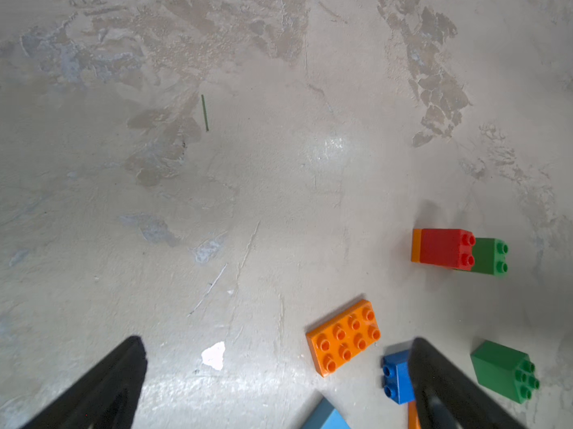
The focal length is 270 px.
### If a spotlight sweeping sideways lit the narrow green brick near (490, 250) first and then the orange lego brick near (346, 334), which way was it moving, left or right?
Left

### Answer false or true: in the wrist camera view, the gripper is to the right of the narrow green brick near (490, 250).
False

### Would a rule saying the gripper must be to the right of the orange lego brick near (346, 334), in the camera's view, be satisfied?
No

